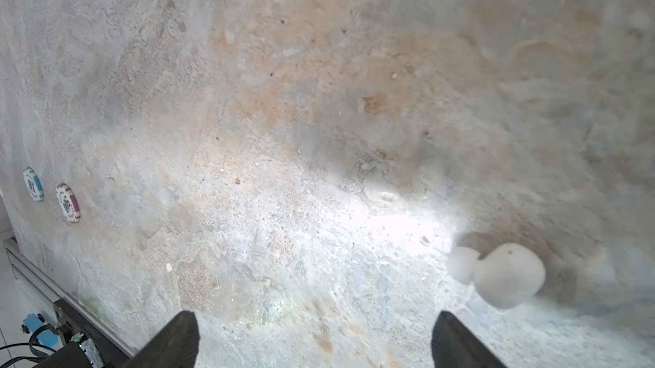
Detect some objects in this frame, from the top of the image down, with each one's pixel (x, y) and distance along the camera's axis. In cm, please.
- blue poker chip: [33, 184], 34.8 cm
- white rounded object: [69, 207], 30.4 cm
- white rounded object: [461, 263], 11.2 cm
- white rounded object: [511, 273], 10.3 cm

